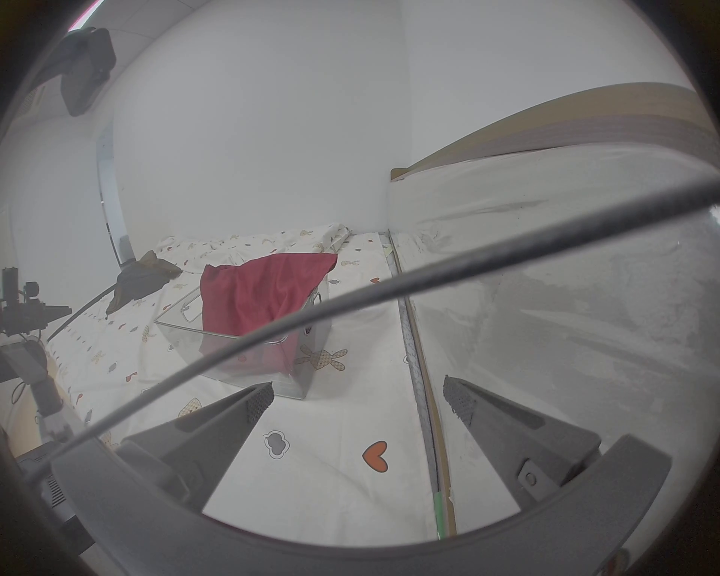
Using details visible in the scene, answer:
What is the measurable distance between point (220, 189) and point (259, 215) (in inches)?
15.35

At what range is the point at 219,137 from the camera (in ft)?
3.168

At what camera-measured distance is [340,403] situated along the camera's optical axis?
288 millimetres

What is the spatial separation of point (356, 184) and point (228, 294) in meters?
1.060

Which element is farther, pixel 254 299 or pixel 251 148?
pixel 251 148

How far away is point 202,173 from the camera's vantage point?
1.089 metres

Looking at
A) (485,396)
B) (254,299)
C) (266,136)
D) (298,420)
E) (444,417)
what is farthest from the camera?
(266,136)

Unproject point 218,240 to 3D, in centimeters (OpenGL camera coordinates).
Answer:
(-112.1, 39.9, -131.6)

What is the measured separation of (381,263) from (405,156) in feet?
2.612

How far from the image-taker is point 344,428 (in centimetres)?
24.9

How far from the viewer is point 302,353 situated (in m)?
0.287

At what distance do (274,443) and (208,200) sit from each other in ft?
5.544

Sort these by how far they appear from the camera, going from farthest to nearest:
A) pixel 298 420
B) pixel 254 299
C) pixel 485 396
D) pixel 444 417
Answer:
pixel 254 299
pixel 298 420
pixel 444 417
pixel 485 396

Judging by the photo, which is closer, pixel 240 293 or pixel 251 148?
pixel 240 293

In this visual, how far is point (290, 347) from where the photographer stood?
250 millimetres

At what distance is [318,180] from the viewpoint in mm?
1137

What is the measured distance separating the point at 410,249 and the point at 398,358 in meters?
0.253

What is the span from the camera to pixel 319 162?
3.555ft

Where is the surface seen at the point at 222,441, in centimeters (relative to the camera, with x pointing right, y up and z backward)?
(-5.0, -5.6, -5.1)

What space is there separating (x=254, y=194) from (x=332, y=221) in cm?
59.1

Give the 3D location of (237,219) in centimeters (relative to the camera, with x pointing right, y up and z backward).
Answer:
(-90.8, 52.4, -125.9)

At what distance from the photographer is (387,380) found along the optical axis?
0.325 meters

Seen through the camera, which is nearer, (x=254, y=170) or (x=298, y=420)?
(x=298, y=420)
